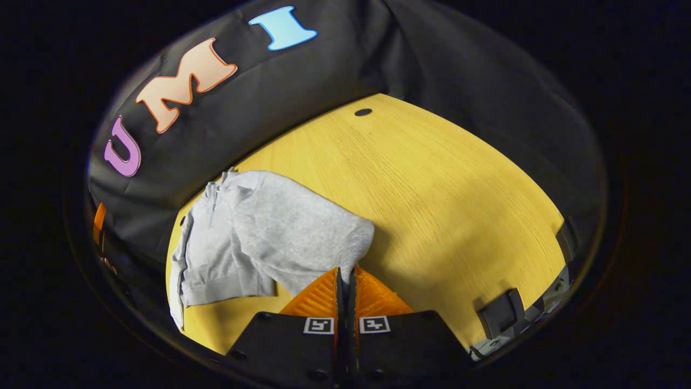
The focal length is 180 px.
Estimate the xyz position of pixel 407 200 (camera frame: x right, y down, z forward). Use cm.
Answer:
(9.1, 0.3, 24.6)

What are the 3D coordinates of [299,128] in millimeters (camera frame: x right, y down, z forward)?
(-165, -284, 555)

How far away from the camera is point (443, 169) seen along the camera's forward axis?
25.6cm

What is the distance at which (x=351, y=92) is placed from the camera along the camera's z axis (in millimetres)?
518

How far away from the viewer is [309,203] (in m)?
0.286

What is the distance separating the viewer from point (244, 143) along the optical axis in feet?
1.745

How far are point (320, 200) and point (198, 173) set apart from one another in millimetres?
628

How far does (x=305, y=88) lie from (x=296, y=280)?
60.3 cm

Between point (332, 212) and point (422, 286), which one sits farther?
point (332, 212)

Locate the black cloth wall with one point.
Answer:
[459,70]

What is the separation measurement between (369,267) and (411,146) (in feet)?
0.861

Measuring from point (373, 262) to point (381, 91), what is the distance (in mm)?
665

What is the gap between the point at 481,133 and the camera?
46.9cm

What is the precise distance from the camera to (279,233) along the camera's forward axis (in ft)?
0.879

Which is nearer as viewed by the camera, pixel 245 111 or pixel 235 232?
pixel 235 232

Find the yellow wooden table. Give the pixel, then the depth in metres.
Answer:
[432,189], 0.242 metres

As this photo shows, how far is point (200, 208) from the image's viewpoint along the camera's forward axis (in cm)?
46.2

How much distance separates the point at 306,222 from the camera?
26.8 centimetres

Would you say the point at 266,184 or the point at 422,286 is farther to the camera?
the point at 266,184
